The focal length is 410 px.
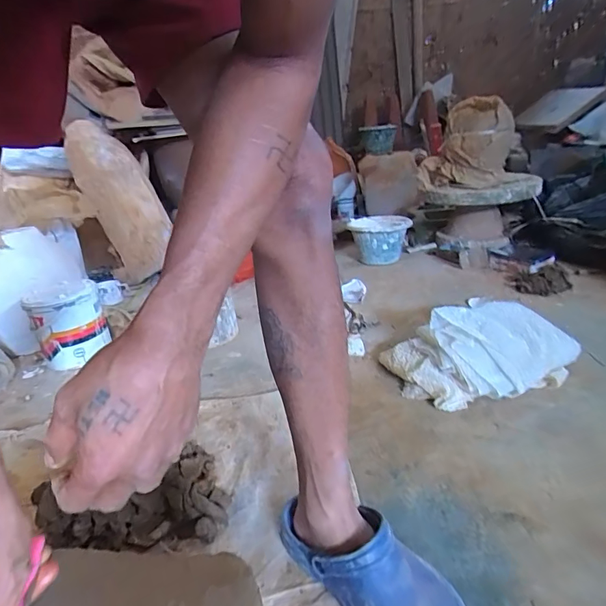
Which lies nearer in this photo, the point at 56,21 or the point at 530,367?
the point at 56,21

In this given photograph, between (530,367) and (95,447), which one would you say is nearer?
(95,447)

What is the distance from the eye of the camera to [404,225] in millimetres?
1530

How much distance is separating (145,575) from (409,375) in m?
0.619

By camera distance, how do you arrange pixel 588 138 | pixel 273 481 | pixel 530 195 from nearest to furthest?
pixel 273 481, pixel 530 195, pixel 588 138

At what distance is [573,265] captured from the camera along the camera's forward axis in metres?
1.378

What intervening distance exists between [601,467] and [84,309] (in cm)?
113.7

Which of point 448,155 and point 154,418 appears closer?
point 154,418

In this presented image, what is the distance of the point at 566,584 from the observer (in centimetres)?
48.5

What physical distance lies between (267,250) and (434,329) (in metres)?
0.614

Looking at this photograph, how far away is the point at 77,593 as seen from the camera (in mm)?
327

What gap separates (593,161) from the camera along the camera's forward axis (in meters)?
2.007

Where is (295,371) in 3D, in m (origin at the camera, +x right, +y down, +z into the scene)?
(-0.008, 0.076, 0.450)

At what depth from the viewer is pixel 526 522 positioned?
558mm

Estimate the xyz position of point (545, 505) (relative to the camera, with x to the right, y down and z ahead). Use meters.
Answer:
(0.347, 0.290, 0.583)

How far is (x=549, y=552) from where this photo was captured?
521 millimetres

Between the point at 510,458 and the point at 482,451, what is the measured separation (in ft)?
0.143

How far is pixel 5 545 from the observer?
26.4 cm

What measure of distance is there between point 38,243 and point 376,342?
3.318 ft

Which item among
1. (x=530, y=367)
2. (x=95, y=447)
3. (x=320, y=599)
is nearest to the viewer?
(x=95, y=447)

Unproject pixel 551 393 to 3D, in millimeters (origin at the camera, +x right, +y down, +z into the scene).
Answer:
(501, 182, 823)

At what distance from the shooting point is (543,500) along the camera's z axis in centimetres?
59.0

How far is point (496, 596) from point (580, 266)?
46.82 inches
